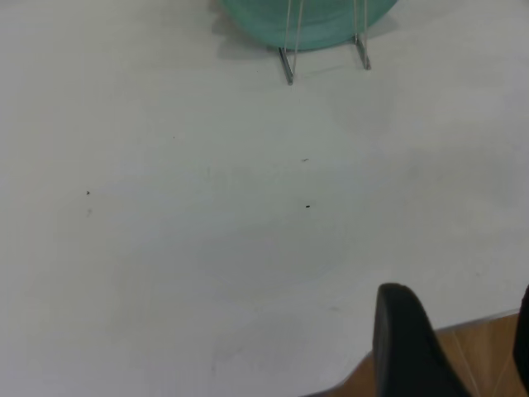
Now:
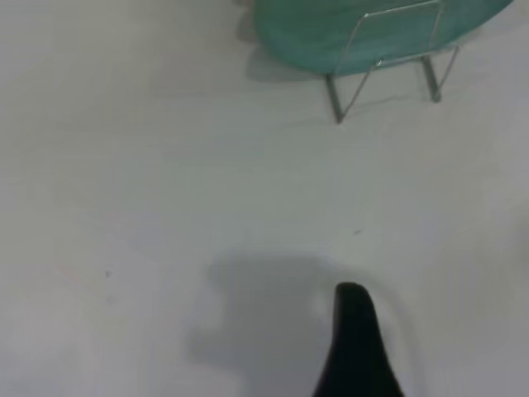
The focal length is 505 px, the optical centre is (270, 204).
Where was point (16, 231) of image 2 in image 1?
[13, 163]
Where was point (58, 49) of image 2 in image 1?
[70, 40]
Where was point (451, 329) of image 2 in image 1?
[385, 232]
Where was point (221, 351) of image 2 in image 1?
[180, 252]
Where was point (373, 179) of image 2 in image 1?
[317, 122]
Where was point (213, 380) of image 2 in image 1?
[171, 277]
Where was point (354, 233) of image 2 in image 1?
[301, 161]
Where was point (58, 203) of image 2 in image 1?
[52, 142]
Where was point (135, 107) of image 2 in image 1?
[126, 76]
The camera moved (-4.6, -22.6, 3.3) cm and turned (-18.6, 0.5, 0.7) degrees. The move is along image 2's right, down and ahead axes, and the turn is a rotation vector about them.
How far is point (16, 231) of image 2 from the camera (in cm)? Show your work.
Same point in image 1: (13, 163)
Lens distortion: small
Without the rotation = (13, 163) rotated by (18.6, -0.5, -0.7) degrees = (-16, -10)
Parallax in y = -10 − 231 = -241 px
Pixels from centre = -10 − 204 = -214 px
Depth = (focal length × move down − pixels from centre × move ahead) ÷ parallax = (505 × (-22.6) − (-214) × 3.3) ÷ (-241) = (-11413 − (-706.2)) ÷ (-241) = -10706.8 ÷ (-241) = 44.4 cm
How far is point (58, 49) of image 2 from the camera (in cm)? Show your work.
Same point in image 1: (70, 40)
Lens distortion: small
Without the rotation = (70, 40) rotated by (18.6, -0.5, -0.7) degrees = (24, -169)
Parallax in y = -169 − 49 = -218 px
Pixels from centre = -169 − 204 = -373 px
Depth = (focal length × move down − pixels from centre × move ahead) ÷ parallax = (505 × (-22.6) − (-373) × 3.3) ÷ (-218) = (-11413 − (-1230.9)) ÷ (-218) = -10182.1 ÷ (-218) = 46.7 cm
